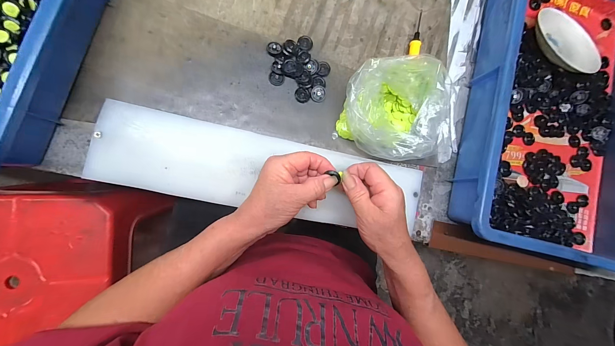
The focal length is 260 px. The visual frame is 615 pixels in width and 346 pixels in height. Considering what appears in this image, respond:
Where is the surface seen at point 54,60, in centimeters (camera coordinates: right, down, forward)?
(-24.2, -10.7, 24.9)

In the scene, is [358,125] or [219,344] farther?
[358,125]

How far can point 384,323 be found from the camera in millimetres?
232

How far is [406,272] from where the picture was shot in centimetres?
27.2

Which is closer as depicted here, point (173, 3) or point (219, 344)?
point (219, 344)

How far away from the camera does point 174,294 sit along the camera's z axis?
249mm

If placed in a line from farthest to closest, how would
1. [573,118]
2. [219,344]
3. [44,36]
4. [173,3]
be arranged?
[573,118], [173,3], [44,36], [219,344]

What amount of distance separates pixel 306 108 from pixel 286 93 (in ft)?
0.106

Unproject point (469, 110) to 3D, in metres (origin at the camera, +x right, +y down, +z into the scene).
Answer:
(0.237, -0.092, 0.381)

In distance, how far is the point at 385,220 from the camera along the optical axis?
261mm

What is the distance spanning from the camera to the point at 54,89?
10.42 inches

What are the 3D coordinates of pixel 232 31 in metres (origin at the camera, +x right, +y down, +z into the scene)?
(-0.096, -0.181, 0.331)

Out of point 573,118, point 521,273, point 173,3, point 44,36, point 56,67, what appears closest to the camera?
point 44,36

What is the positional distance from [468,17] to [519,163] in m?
0.233

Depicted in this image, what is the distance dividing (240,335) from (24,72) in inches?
11.10

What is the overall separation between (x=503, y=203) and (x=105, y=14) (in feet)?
1.817

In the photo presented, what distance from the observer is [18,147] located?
0.793 ft

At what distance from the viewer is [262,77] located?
13.23 inches

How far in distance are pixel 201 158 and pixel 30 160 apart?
162mm

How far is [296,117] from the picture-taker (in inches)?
13.42

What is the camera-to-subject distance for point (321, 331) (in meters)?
0.209

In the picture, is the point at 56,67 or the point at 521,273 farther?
the point at 521,273

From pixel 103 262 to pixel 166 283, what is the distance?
289 millimetres
